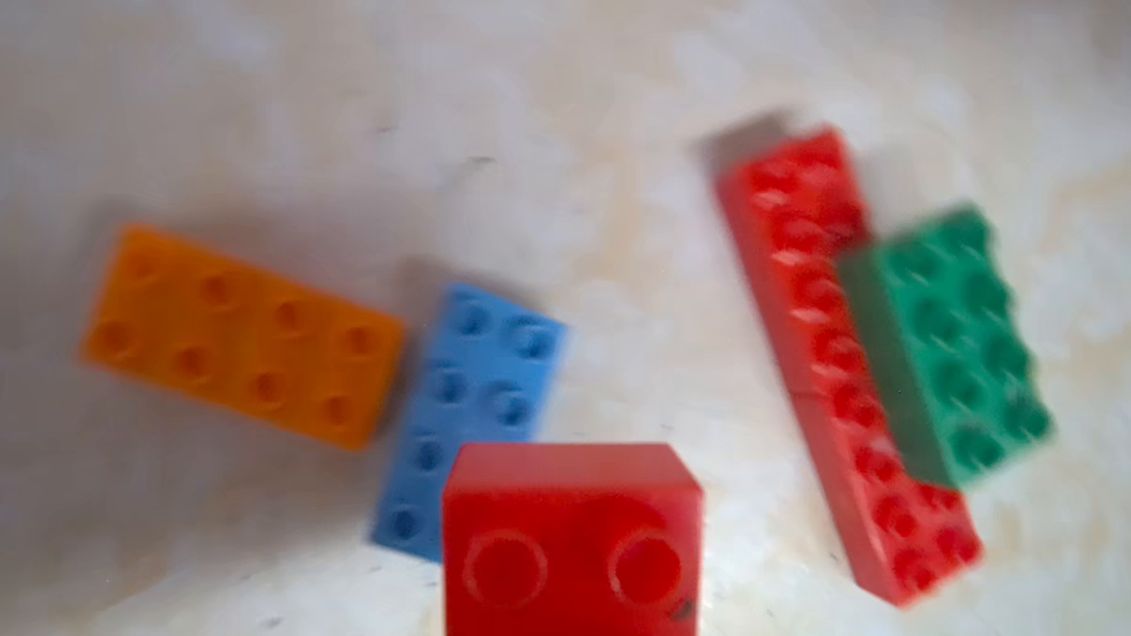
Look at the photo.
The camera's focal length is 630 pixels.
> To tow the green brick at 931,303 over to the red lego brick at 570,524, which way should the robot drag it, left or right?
Left.
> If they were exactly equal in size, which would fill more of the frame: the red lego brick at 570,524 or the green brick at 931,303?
The red lego brick.
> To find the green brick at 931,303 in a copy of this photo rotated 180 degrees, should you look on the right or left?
Left.
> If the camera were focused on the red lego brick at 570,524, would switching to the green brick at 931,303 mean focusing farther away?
Yes.
